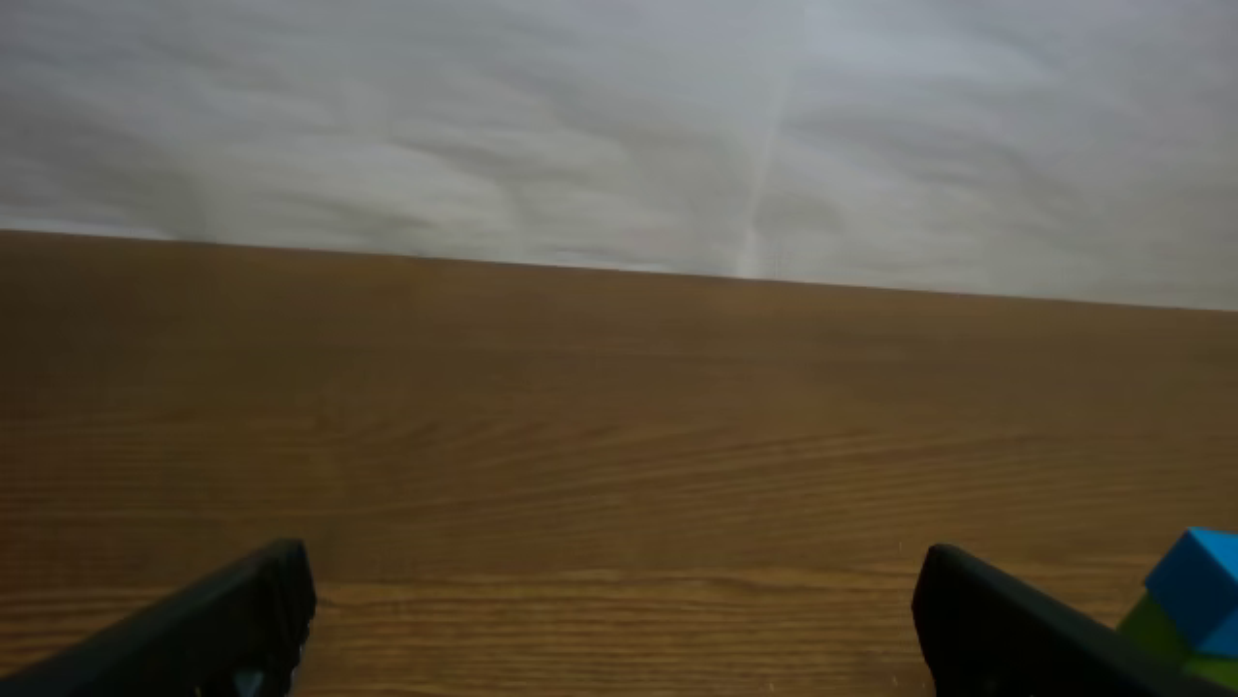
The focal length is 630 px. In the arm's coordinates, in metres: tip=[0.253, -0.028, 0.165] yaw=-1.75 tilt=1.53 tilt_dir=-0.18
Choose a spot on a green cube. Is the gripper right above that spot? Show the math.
Green cube: pixel (1161, 636)
Going straight down, the gripper lands: below the picture
Error right in the picture ≈ 0.200 m
Error up in the picture ≈ 0.077 m
Picture right, in the arm's axes = (cos(yaw), sin(yaw)) = (cos(-1.75), sin(-1.75)) = (-0.178, -0.984)
Picture up, in the arm's axes = (-sin(yaw), cos(yaw)) = (0.984, -0.178)
Move = error right * picture right + error up * picture up = 0.200 * (-0.178, -0.984) + 0.077 * (0.984, -0.178) = (0.040, -0.211) m
Target = tip + move = (0.253, -0.028) + (0.040, -0.211) = (0.293, -0.239) m
Distance to move = sqrt(0.040^2 + (-0.211)^2) = 0.215 m
Lined up (within 0.02 m)? 0.215 >= 0.02, so no
